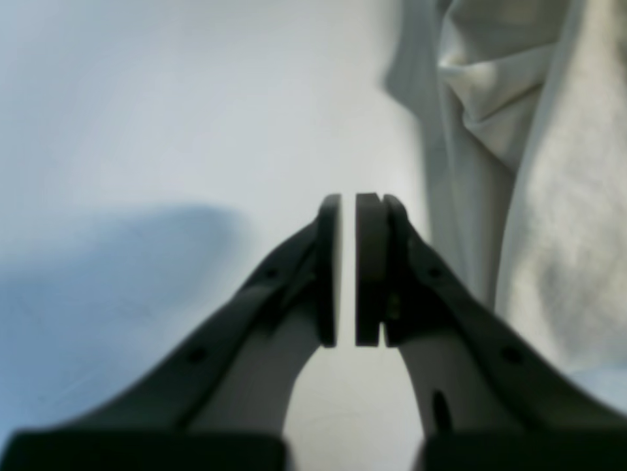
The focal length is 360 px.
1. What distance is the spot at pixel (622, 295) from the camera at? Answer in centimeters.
16.0cm
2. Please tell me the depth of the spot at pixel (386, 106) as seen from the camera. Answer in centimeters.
16.9cm
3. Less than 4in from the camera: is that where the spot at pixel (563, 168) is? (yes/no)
no
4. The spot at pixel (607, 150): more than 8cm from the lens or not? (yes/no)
yes
